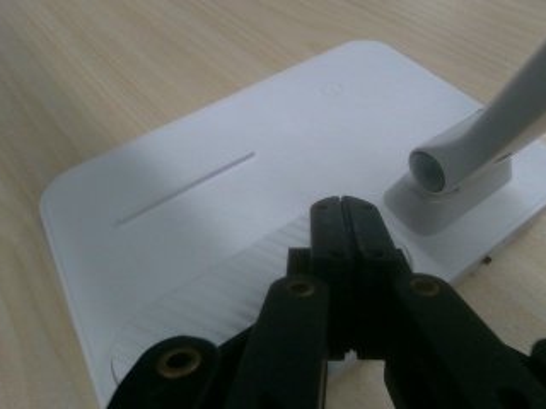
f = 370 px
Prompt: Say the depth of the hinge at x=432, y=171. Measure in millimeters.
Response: 100 millimeters.

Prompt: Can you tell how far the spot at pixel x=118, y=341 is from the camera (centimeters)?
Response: 11.0 centimeters.

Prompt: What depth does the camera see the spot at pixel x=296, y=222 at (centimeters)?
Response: 12.7 centimeters.

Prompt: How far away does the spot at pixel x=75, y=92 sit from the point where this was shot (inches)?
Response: 8.0 inches.

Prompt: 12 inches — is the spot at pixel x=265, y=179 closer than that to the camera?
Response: Yes.

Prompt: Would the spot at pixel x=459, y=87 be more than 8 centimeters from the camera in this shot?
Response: Yes.

